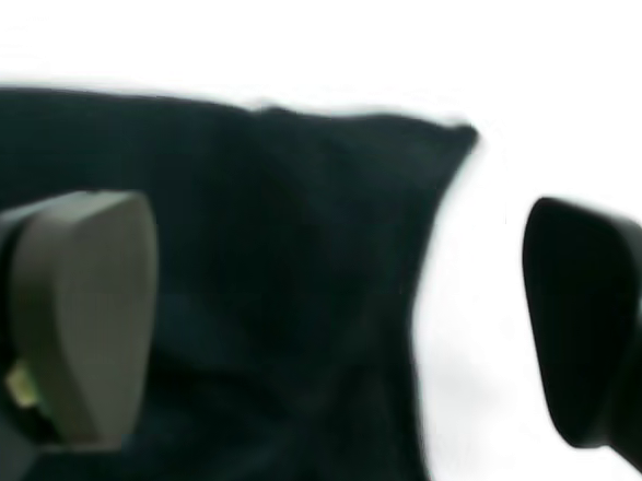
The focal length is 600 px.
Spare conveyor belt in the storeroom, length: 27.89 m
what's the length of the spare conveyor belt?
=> 27.89 m
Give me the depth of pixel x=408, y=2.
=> approx. 207 millimetres
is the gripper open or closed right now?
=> open
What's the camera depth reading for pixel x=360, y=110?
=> approx. 205 millimetres
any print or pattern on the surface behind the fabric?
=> no, it looks plain white
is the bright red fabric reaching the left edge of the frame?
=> the fabric is dark, nearly black, not red; it does reach the left edge
